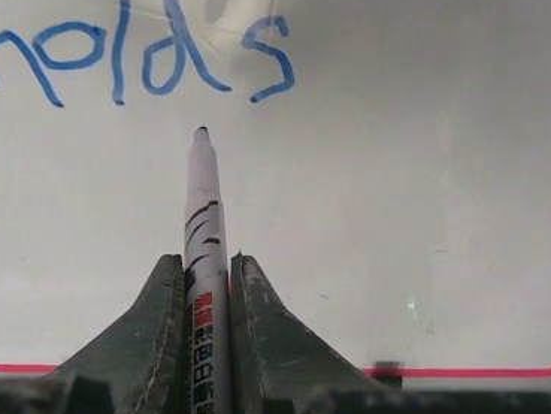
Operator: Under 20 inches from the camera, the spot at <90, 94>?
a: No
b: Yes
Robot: b
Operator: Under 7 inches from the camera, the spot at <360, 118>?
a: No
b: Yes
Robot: a
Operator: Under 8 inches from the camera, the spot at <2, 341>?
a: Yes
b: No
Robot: b
